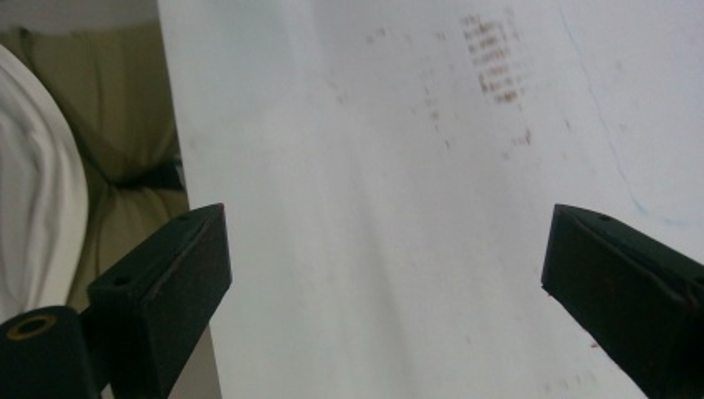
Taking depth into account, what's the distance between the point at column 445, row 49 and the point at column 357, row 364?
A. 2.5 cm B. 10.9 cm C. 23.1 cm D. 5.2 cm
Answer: C
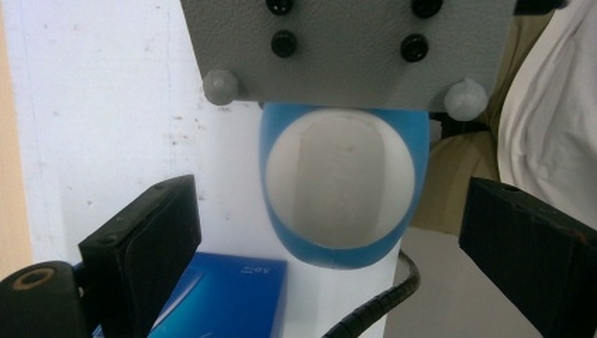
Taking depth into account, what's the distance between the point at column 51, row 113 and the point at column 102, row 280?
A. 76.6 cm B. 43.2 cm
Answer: B
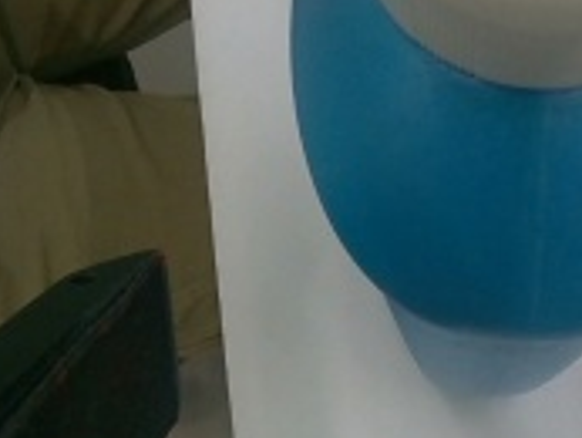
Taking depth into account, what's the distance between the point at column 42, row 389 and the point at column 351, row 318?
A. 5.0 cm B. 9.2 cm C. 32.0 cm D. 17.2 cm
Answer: D
